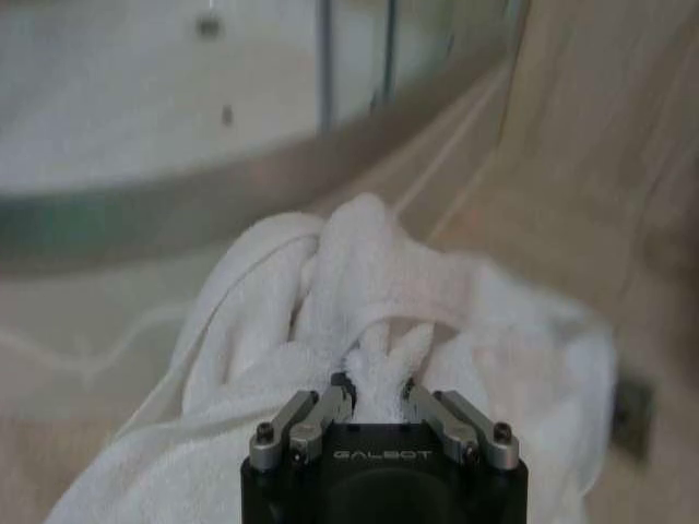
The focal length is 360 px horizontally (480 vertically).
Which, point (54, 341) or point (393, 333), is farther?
point (54, 341)

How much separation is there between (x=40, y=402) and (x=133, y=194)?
23.6cm

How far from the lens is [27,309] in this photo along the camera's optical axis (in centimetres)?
34.8

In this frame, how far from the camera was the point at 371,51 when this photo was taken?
1.348 feet

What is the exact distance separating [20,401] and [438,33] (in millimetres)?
624

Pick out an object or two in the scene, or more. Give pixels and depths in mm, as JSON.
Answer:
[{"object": "towel", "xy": [381, 296], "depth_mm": 201}]

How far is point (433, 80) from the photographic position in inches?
19.56

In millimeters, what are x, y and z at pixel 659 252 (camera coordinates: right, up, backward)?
(497, 15, -571)

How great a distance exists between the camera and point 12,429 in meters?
0.389

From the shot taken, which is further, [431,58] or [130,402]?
[431,58]

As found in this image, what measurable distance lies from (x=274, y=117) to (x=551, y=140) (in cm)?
54.0

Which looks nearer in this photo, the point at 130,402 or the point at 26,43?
the point at 130,402

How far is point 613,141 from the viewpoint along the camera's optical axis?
64.0cm

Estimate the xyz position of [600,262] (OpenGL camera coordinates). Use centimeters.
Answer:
(39.3, 0.4, -55.9)

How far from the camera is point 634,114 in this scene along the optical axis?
609mm

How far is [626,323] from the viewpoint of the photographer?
0.488 meters

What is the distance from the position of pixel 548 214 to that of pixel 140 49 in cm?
85.1

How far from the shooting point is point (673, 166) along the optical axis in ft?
1.966
